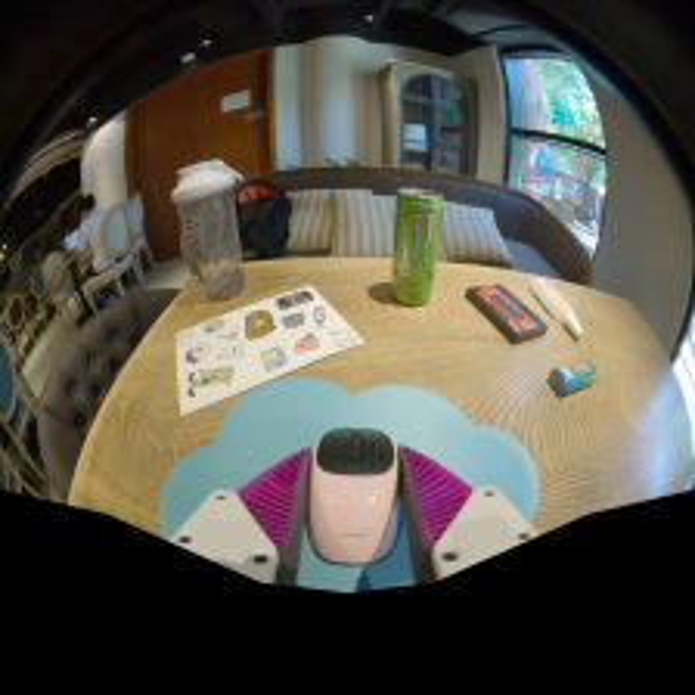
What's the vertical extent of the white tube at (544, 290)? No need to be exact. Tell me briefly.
It stands 2 cm high.
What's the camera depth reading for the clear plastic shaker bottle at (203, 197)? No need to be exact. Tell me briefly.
It's about 27 cm away.
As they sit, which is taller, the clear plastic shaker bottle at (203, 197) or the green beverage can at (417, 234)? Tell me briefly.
It's the clear plastic shaker bottle.
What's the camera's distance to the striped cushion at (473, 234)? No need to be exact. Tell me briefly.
Roughly 98 cm from the viewpoint.
